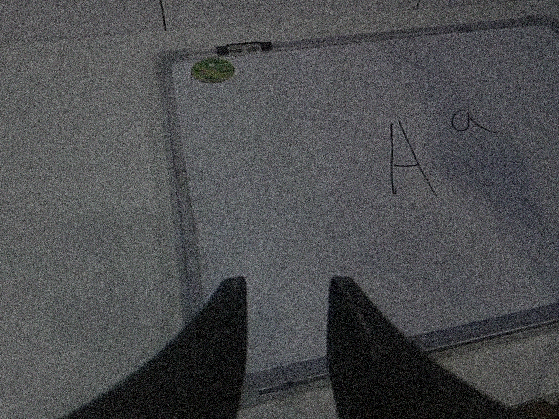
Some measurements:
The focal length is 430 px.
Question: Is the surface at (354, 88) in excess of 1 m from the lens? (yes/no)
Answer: No

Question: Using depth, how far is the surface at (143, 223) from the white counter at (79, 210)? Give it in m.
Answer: 0.063

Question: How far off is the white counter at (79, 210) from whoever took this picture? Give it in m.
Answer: 0.401

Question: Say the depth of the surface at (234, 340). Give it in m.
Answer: 0.097

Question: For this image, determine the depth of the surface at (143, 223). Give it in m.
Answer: 0.392

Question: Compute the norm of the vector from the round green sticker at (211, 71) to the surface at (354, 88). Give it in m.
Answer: 0.180

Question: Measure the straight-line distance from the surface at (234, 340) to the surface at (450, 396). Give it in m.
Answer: 0.047

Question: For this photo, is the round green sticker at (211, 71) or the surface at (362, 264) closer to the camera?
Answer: surface at (362, 264)

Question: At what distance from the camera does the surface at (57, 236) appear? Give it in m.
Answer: 0.382

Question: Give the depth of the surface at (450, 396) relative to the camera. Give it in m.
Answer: 0.066

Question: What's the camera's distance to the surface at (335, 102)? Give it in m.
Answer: 0.511

